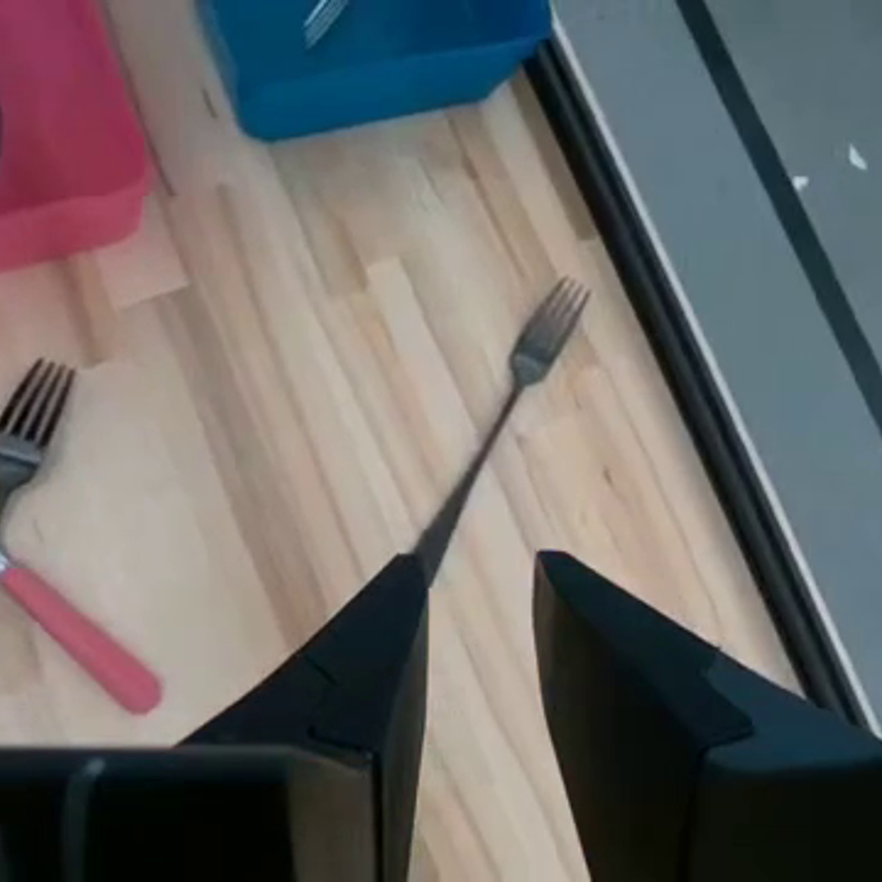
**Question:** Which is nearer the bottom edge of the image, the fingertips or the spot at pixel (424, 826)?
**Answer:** The spot at pixel (424, 826)

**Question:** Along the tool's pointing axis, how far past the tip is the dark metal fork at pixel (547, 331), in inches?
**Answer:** 14.8 inches

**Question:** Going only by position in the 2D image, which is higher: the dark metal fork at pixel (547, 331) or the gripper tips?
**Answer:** The dark metal fork at pixel (547, 331)

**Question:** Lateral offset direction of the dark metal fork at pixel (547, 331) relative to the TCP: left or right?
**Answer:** Right

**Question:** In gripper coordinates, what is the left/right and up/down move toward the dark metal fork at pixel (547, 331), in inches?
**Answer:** Right 2.7 inches, down 1.9 inches

